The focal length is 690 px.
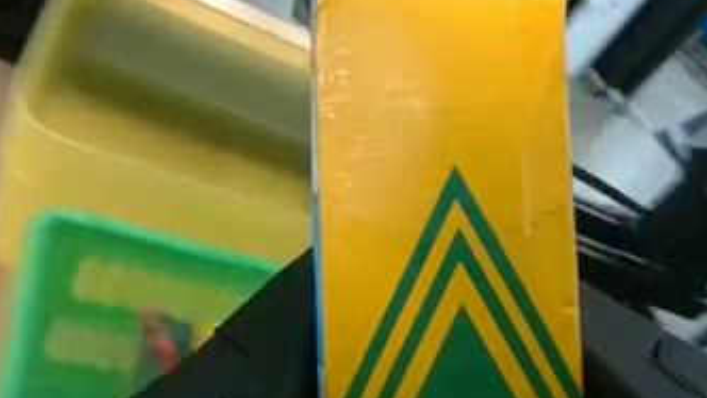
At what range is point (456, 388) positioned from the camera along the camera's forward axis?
0.227 feet

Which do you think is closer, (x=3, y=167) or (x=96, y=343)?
(x=96, y=343)

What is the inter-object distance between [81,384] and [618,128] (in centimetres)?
365.3

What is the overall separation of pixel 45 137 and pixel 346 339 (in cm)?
15.3

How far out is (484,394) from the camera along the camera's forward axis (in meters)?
0.07

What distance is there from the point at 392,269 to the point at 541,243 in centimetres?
1.5

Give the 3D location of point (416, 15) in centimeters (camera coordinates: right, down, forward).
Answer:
(0.6, -1.9, 6.9)

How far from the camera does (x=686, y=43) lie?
3.68m

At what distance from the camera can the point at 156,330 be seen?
0.20 metres

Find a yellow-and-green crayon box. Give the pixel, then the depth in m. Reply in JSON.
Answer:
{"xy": [448, 273], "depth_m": 0.069}

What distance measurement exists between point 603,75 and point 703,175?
11.910ft

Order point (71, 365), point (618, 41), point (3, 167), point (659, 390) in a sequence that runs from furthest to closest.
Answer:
point (618, 41) > point (3, 167) > point (71, 365) > point (659, 390)

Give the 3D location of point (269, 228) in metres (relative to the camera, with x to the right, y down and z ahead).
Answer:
(-0.027, 0.009, 0.224)

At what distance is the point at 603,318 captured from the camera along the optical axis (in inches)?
3.16

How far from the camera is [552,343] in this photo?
0.228 ft

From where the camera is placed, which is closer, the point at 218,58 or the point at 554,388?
the point at 554,388

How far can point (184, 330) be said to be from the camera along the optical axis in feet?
0.67

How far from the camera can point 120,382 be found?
17.8 cm
